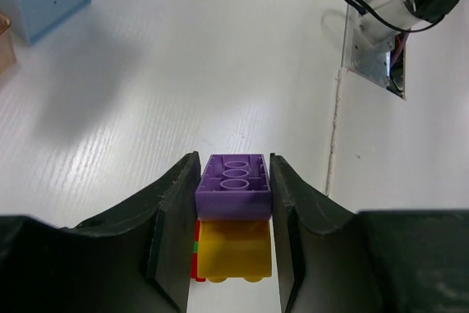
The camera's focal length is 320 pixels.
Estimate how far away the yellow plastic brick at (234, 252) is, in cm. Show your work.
Real size ≈ 2.4 cm
Edge pixels: (234, 220), (235, 277)
Size in pixels = sqrt((235 - 234)^2 + (277 - 220)^2) = 57 px
Depth = focal length * real size / size in pixels = 320 * 2.4 / 57 = 13.5 cm
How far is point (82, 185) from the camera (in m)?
0.27
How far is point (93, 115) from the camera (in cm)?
29.0
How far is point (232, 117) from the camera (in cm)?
35.7
